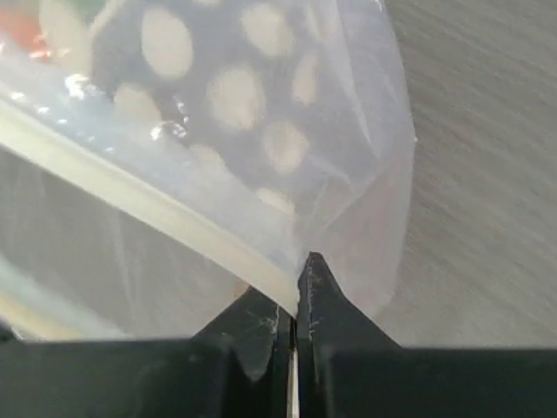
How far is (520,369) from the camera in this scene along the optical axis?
0.034 m

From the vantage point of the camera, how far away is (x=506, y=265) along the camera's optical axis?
408 millimetres

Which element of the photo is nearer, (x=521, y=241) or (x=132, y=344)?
(x=132, y=344)

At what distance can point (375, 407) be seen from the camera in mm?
33

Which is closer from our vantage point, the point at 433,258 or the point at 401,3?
the point at 433,258

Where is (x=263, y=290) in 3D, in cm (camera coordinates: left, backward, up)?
(0.3, -10.9, -1.6)

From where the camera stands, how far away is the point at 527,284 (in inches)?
15.75

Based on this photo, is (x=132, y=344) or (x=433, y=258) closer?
(x=132, y=344)

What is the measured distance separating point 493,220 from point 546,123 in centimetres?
9.5

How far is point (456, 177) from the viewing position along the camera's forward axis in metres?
0.439

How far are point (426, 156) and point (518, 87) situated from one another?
0.099m

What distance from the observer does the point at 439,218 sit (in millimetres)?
433

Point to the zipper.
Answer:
[98, 162]

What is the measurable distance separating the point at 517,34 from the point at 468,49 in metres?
0.044

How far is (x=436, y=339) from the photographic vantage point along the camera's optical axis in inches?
15.96

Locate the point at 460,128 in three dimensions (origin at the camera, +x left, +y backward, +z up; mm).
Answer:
(-154, -451, 68)

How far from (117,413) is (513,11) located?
1.724ft

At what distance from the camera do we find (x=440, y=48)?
479mm
